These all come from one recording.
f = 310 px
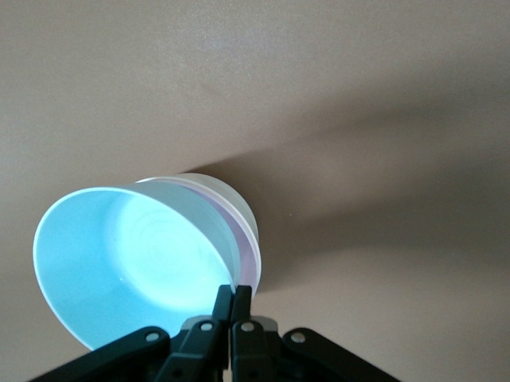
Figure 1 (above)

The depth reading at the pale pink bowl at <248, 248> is 20.2 cm.
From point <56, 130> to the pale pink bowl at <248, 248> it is 19.4 cm.
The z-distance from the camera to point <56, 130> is 25.7 cm.
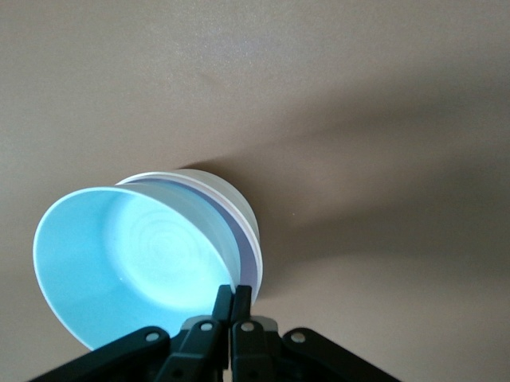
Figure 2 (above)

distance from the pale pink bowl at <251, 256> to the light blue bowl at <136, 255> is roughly 7.7 cm
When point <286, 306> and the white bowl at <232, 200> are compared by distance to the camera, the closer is the white bowl at <232, 200>.
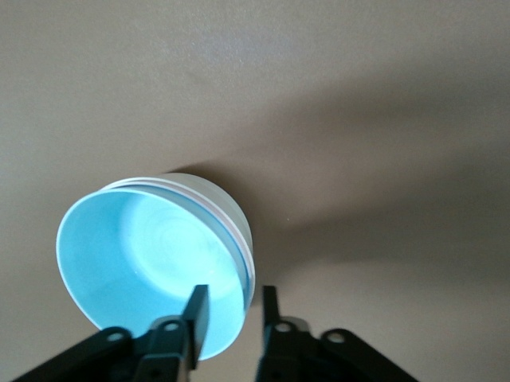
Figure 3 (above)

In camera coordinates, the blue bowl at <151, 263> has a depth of 22.7 cm.
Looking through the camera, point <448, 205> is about 19.1 cm away.
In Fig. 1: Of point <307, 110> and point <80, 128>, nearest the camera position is point <307, 110>.
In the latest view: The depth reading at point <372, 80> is 17.5 cm.
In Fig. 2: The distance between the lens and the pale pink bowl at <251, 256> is 19.3 cm.
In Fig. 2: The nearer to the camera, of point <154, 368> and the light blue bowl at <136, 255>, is point <154, 368>.
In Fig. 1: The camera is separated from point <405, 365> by 26.5 cm.
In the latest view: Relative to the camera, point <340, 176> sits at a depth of 19.8 cm.
